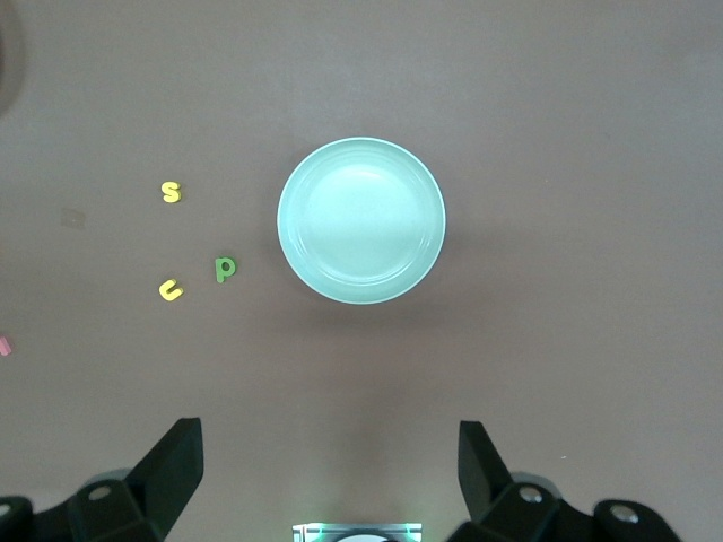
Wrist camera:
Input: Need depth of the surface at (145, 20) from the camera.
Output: 483 millimeters
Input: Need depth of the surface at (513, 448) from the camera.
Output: 626 millimeters
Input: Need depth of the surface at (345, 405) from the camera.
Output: 607 millimeters
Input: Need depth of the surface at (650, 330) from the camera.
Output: 579 millimeters
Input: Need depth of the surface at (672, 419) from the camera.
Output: 614 millimeters
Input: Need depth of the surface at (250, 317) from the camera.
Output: 574 millimeters
